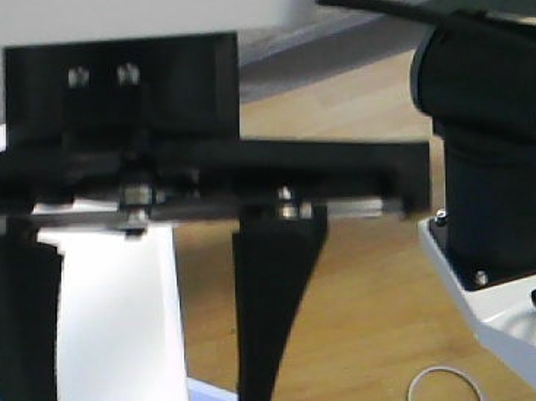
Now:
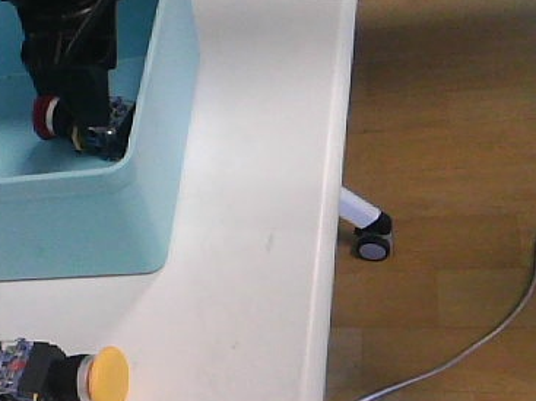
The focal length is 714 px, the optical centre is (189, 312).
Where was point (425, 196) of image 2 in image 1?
[299, 380]
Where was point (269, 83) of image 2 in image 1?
[112, 337]
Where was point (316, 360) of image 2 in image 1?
out of view
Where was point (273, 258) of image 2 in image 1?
out of view
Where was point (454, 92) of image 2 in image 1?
hidden
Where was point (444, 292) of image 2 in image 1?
out of view
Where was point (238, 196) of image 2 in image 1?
out of view
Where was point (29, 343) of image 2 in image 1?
out of view
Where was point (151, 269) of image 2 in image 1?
out of view
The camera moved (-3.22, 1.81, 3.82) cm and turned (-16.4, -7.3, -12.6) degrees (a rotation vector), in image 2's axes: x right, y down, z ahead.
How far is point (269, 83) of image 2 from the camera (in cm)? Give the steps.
Match in image 1: (112, 337)
Lens distortion: small
With the camera's turn undone = (112, 337) rotated by (16.4, 7.3, 12.6) degrees = (221, 123)
Parallax in x = 221 − 269 = -48 px
Pixels from centre = 221 − 189 = 32 px
Depth = (focal length × move right − pixels from centre × move ahead) / parallax = (714 × (-3.22) − 32 × 3.82) / (-48) = (-2299.08 − 122.24) / (-48) = -2421.32 / (-48) = 50.4 cm
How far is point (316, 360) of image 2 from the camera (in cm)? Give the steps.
Match in image 1: out of view, so can't triangulate
Estimated depth ≈ 38.9 cm
